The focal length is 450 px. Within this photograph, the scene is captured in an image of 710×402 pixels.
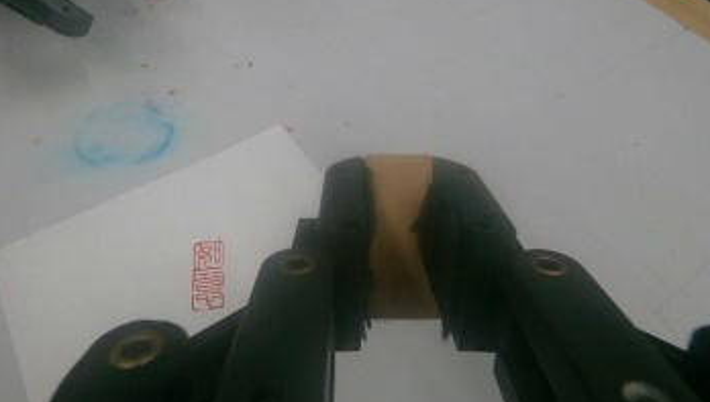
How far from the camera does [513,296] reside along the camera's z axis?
6.9 cm

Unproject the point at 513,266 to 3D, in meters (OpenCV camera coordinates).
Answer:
(0.025, 0.010, 0.071)

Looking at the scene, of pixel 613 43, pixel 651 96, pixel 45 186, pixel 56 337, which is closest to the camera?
pixel 56 337

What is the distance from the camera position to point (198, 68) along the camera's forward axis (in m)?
0.262

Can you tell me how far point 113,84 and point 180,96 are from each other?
1.55 inches

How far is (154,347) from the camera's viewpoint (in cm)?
5.9

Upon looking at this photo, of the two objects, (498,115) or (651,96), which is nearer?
(498,115)

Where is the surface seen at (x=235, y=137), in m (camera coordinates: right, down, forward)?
(-0.064, -0.034, 0.236)

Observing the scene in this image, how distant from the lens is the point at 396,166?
97 millimetres

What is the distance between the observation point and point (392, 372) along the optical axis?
17.9 centimetres

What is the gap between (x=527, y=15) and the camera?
31.9 centimetres

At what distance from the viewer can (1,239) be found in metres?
0.196

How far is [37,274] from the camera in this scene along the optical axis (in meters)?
0.188

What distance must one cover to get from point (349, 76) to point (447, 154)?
0.078 m

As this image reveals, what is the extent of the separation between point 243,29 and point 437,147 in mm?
149

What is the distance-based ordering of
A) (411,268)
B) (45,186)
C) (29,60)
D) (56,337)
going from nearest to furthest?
1. (411,268)
2. (56,337)
3. (45,186)
4. (29,60)

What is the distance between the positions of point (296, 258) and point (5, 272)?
7.11 inches

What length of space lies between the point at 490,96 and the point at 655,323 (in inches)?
5.81

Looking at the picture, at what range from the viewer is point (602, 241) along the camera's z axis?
220 millimetres

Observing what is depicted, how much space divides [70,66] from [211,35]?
0.082 m

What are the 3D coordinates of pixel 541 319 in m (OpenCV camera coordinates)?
(0.025, 0.016, 0.061)

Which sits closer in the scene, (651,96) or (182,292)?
(182,292)

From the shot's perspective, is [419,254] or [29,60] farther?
[29,60]
